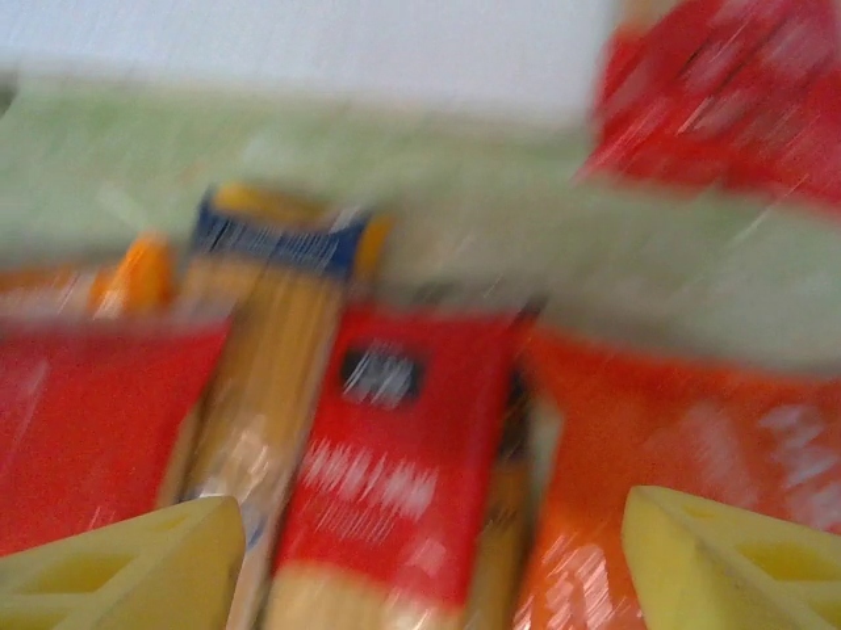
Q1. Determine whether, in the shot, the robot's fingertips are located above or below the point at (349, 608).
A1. In the shot, the robot's fingertips are above the point at (349, 608).

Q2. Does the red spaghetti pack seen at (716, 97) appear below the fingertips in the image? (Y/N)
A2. N.

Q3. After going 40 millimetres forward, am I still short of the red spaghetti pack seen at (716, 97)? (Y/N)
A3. Y

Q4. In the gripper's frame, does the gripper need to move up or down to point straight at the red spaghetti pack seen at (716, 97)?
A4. Go up.

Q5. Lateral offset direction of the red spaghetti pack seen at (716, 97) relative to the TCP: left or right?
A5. Right, as far as I can tell.

